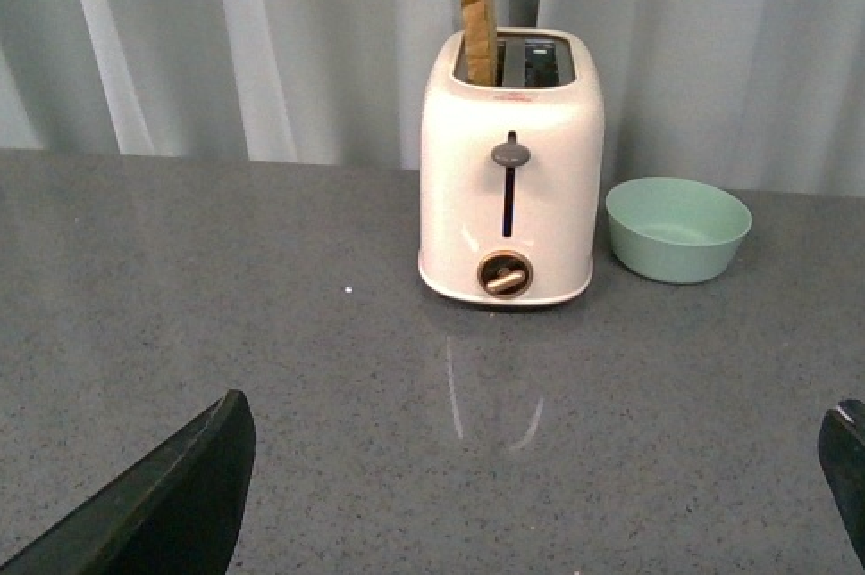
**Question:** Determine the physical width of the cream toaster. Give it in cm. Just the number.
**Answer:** 12.4

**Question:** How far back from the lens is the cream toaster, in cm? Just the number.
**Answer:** 45.1

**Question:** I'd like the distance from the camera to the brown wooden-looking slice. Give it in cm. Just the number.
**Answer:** 50.6

